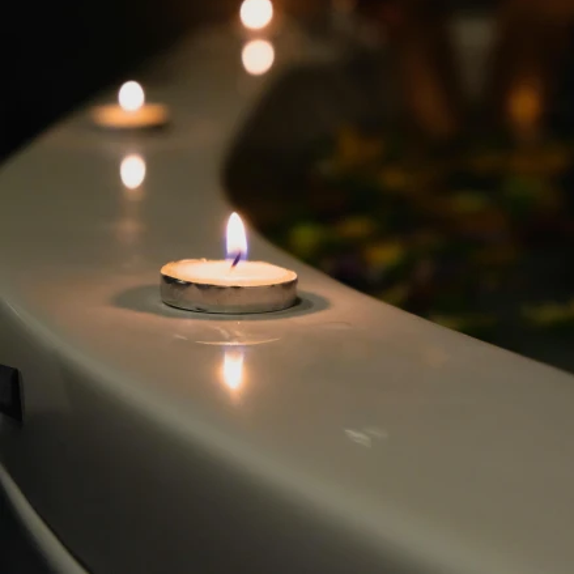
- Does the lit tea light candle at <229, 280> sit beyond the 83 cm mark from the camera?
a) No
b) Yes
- a
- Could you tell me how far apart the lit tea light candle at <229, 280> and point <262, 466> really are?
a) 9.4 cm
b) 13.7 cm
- a
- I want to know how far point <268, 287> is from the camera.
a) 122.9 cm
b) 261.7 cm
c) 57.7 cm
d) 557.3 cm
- c
